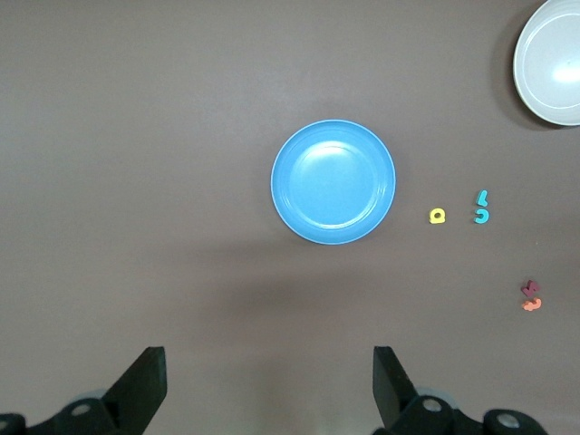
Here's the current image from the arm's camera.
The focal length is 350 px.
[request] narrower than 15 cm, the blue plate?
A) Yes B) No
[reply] B) No
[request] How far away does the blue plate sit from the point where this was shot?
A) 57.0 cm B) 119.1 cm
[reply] A) 57.0 cm
